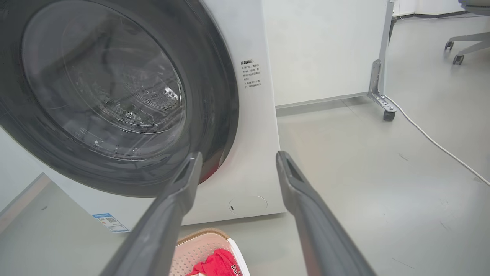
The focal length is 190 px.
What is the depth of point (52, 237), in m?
0.751
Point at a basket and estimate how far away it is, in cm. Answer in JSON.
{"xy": [196, 246], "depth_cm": 46.0}
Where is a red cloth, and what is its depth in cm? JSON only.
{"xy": [220, 265], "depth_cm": 43.2}
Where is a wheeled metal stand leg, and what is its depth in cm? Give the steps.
Pixel: (380, 99)
Edges: (371, 70), (388, 120)
Apparent span = √((388 − 371)² + (120 − 70)²) = 53 px
Real span ≈ 27.0 cm
Depth = focal length × real span / apparent span = 190 × 27.0 / 53 = 96.8 cm
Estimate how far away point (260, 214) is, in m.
0.613
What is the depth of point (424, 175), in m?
0.617
